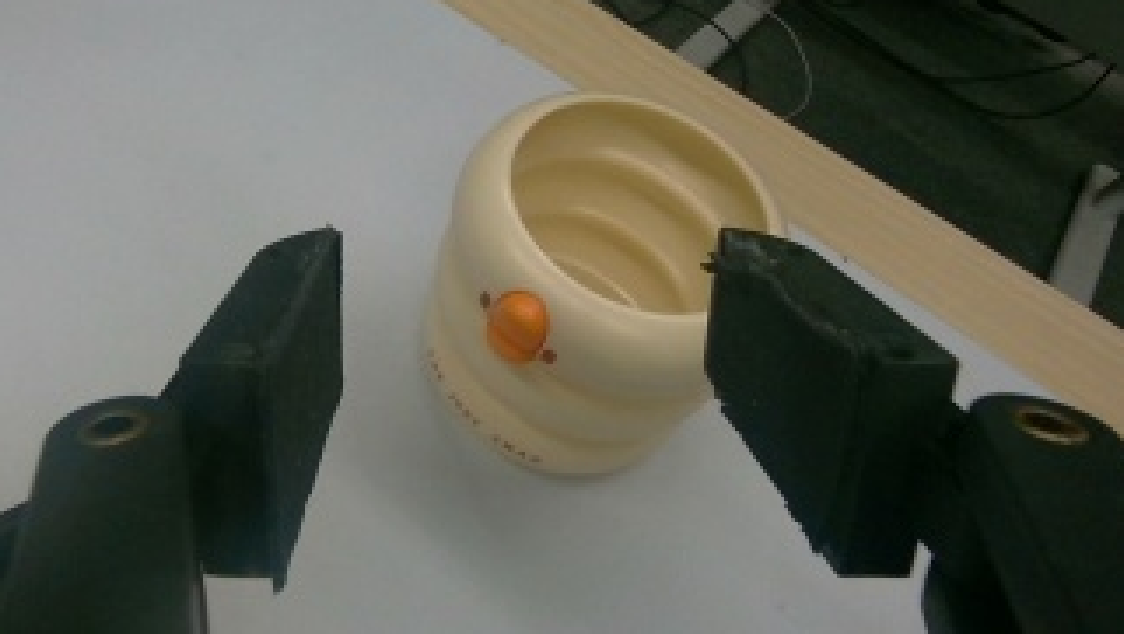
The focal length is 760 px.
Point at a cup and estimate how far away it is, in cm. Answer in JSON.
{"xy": [583, 302], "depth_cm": 19.3}
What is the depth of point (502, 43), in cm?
39.9
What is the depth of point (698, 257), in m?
0.253
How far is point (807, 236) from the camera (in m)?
0.359
